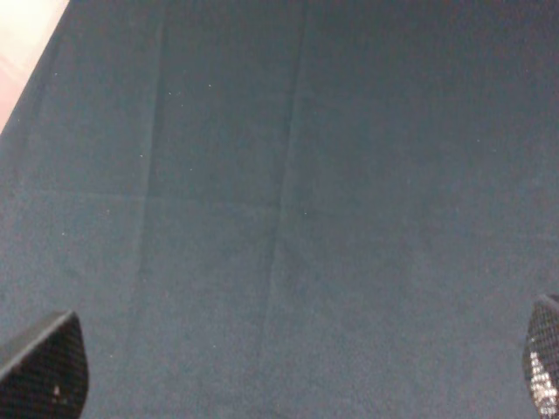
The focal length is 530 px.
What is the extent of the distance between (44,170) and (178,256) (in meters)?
0.134

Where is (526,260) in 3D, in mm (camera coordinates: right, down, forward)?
(184, 40, 400)

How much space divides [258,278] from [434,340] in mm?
129

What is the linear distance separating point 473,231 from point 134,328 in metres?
0.260

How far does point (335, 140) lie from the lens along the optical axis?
45.2 centimetres

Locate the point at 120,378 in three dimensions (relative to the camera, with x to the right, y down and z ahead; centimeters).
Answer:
(-10.2, 11.1, 34.6)

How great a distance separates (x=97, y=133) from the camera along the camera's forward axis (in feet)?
1.464

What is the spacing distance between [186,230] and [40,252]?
105 millimetres

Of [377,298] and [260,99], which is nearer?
[377,298]

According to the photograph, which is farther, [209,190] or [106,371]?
[209,190]

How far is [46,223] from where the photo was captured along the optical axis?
0.402 meters

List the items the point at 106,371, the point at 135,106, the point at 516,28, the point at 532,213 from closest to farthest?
the point at 106,371, the point at 532,213, the point at 135,106, the point at 516,28

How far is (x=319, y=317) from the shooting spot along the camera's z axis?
371mm

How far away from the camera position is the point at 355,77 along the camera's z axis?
491 millimetres

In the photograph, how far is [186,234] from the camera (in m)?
0.401

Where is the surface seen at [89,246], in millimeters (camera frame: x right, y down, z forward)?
(-139, 29, 393)

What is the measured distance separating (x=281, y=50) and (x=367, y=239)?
212mm

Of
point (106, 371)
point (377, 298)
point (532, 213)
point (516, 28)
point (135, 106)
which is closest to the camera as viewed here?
point (106, 371)

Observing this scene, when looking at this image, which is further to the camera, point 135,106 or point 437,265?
point 135,106

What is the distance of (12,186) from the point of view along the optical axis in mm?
417

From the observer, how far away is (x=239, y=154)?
0.441 meters

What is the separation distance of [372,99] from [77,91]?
0.856ft

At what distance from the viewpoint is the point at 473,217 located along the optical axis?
0.417 meters
